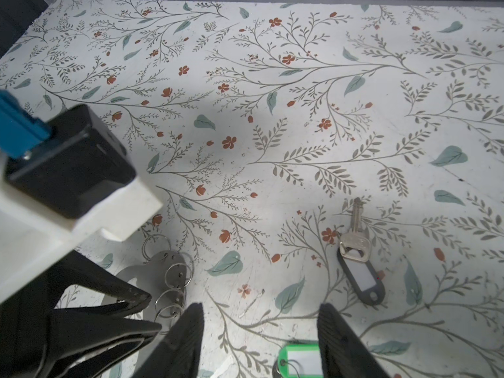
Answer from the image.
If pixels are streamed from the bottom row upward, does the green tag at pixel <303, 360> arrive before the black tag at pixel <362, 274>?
Yes
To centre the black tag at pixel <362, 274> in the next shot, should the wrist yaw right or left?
Right
